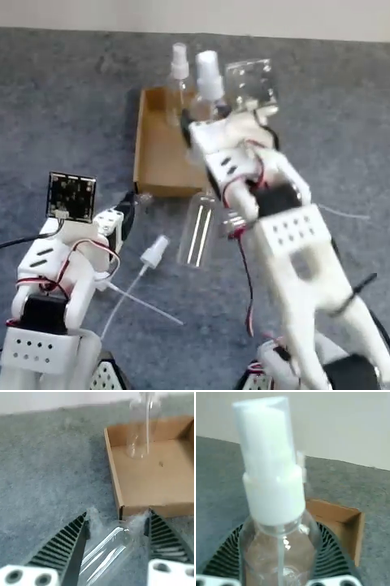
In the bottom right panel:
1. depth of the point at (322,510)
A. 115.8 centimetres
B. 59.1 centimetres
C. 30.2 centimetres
C
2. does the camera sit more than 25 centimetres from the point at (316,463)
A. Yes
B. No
A
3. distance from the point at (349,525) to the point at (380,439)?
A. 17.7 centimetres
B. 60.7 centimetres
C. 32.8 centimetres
A
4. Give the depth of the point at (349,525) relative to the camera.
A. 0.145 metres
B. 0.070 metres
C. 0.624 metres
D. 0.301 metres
D
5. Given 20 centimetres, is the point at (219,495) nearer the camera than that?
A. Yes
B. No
B
